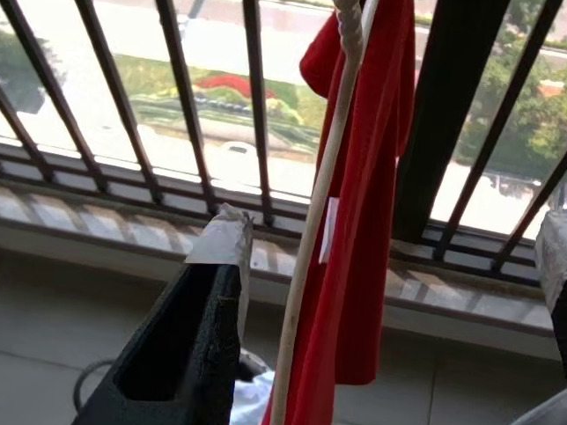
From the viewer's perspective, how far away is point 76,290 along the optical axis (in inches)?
64.60

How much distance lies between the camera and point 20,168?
1.506 m

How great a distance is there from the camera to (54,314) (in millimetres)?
1617

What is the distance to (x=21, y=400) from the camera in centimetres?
151.4
